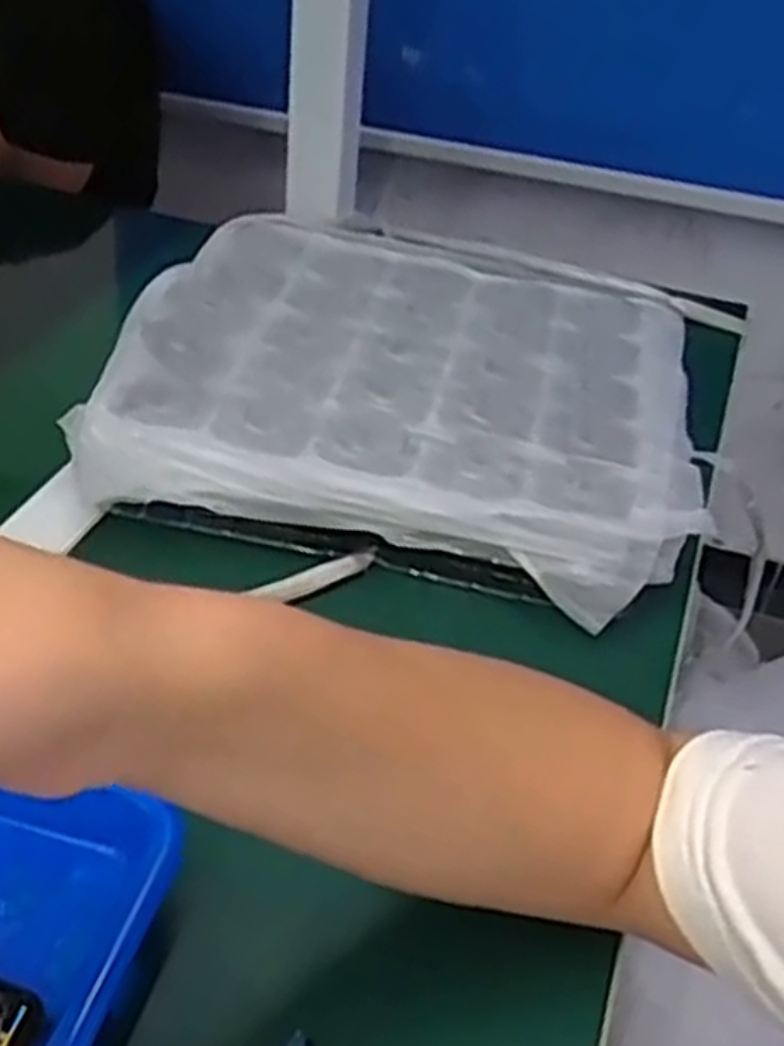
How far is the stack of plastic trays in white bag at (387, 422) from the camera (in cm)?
58.6
